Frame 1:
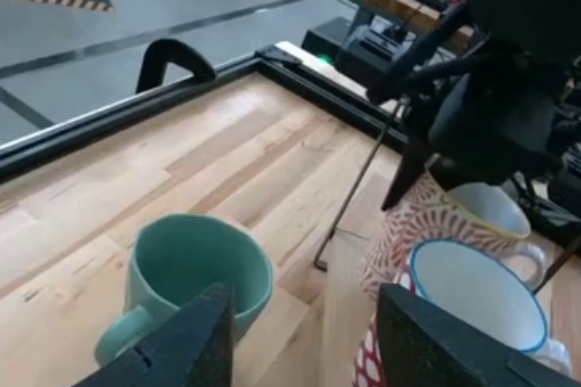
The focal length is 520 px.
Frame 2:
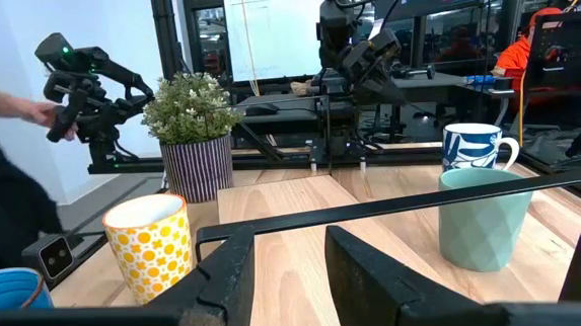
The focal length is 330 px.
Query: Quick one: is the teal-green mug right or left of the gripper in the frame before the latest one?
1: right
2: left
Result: 2
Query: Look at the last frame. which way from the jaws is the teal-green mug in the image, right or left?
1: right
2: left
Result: 1
